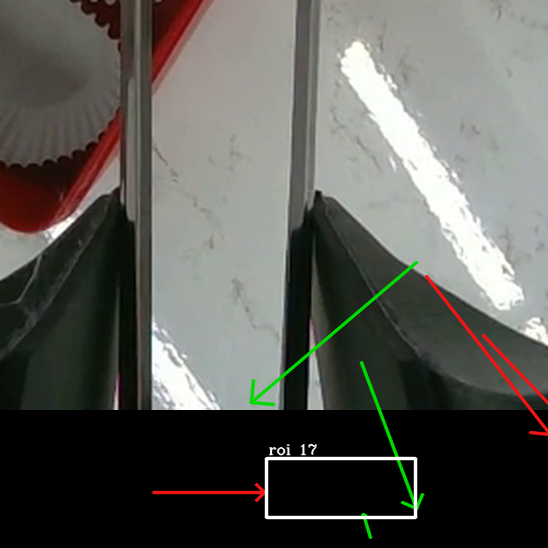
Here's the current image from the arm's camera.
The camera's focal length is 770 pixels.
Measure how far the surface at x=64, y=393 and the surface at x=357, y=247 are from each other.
Somewhere around 47 millimetres.
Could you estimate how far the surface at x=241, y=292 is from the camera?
About 293 millimetres from the camera.
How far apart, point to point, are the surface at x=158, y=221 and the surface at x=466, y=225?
Close to 111 millimetres.
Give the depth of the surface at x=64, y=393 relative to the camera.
Close to 90 millimetres.
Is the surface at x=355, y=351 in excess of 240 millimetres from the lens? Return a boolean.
False
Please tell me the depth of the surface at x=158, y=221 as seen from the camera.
Depth: 285 millimetres.
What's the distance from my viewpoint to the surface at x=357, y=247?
Close to 116 millimetres.
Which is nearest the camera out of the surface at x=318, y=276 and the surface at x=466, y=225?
The surface at x=318, y=276 is the nearer one.
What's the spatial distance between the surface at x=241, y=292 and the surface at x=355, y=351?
Roughly 198 millimetres.
